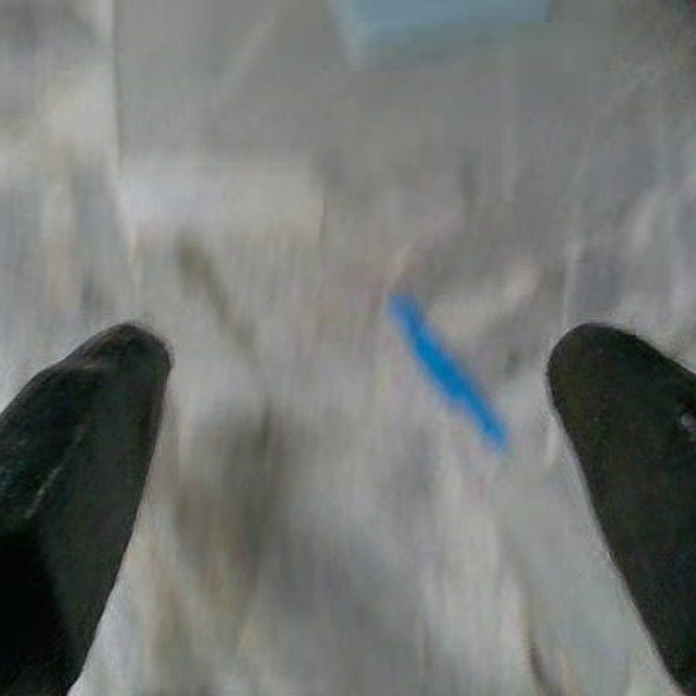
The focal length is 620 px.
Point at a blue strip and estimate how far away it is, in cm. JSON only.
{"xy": [447, 372], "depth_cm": 77.2}
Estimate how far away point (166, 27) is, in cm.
87.2
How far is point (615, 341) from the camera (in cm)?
9.2
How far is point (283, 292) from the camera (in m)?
0.78
